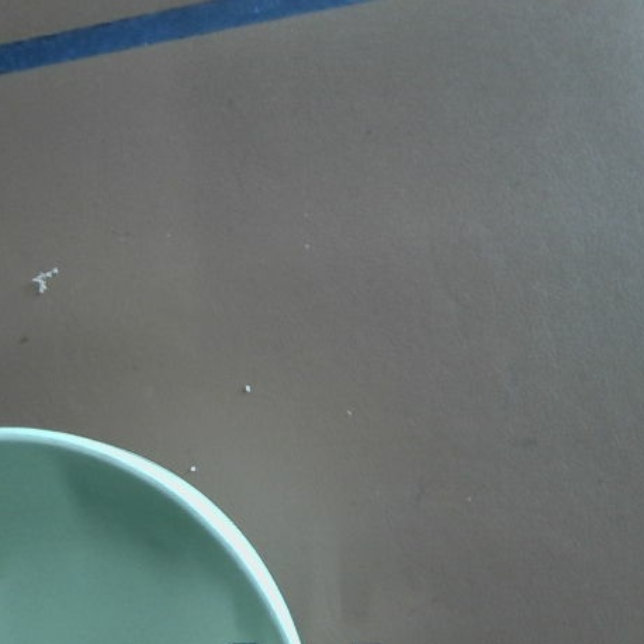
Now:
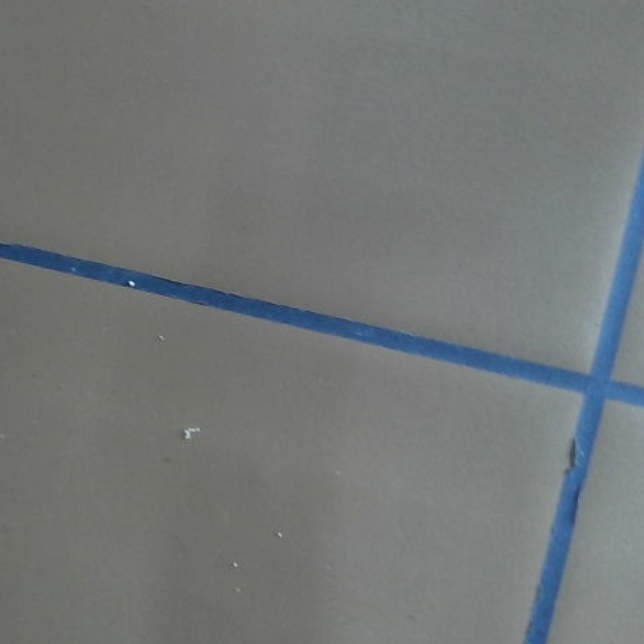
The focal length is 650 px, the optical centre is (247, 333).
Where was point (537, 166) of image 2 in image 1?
out of view
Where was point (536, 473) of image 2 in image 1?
[641, 103]
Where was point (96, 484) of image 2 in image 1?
out of view
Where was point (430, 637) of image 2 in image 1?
[572, 459]
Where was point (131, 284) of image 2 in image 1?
out of view
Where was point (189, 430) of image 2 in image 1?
[42, 278]
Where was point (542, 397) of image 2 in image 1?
out of view
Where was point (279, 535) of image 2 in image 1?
[245, 386]
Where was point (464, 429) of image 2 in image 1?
[488, 83]
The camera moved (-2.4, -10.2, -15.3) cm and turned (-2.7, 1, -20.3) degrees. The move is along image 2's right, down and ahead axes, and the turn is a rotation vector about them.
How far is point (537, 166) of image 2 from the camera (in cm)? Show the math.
Match in image 1: out of view, so can't triangulate
Depth by eye ≈ 34.1 cm
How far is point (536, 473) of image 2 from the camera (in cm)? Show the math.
Match in image 1: (641, 103)
Lens distortion: small
Without the rotation = (641, 103) rotated by (2.7, -1, 20.3) degrees = (691, 222)
Shift in y = 222 - 473 = -251 px
Pixels from centre = 222 - 333 = -111 px
Depth = (focal length · move down - pixels from centre · move ahead) / shift = (650 · (-10.2) - (-111) · (-15.3)) / (-251) = (-6630 - 1698.3) / (-251) = -8328.3 / (-251) = 33.2 cm
